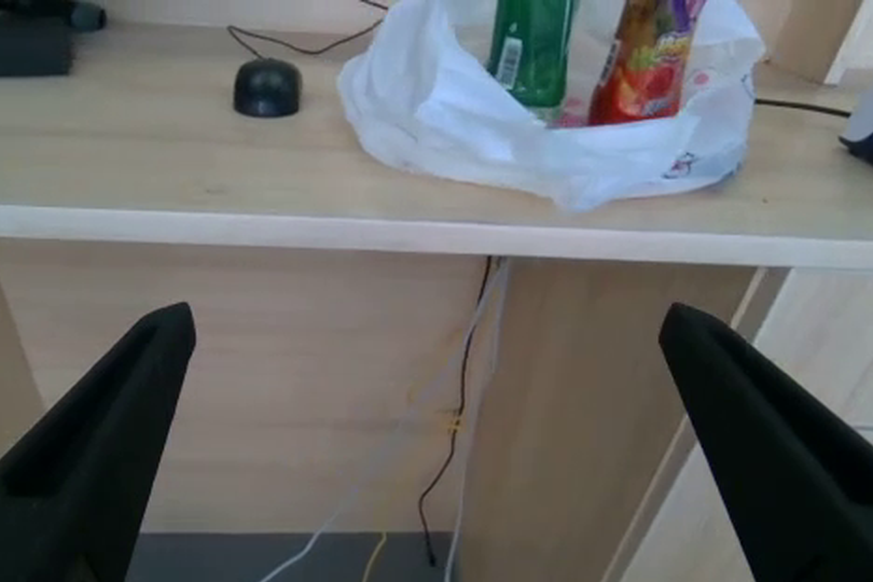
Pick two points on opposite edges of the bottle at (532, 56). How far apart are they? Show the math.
Actual span ≈ 5.7 cm
Endpoints: (491, 50), (567, 61)
Span in the image = √((567 − 491)² + (61 − 50)²) = 77 px
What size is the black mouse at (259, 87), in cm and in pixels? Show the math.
Actual span ≈ 4.9 cm
Endpoints: (235, 87), (301, 87)
Span in the image = 301 − 235 = 66 px
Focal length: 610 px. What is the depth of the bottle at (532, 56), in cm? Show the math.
Distance from the camera = focal length × actual span ÷ span in the image = 610 × 5.7 ÷ 77 = 45.2 cm
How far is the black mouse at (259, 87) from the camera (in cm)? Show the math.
Distance from the camera = focal length × actual span ÷ span in the image = 610 × 4.9 ÷ 66 = 45.3 cm
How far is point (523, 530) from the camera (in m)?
0.822
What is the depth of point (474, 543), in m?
1.074
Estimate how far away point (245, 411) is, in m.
1.056
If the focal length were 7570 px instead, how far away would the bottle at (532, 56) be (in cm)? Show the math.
Distance from the camera = focal length × actual span ÷ span in the image = 7570 × 5.7 ÷ 77 = 560.4 cm
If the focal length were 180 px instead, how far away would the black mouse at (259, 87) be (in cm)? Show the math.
Distance from the camera = focal length × actual span ÷ span in the image = 180 × 4.9 ÷ 66 = 13.4 cm
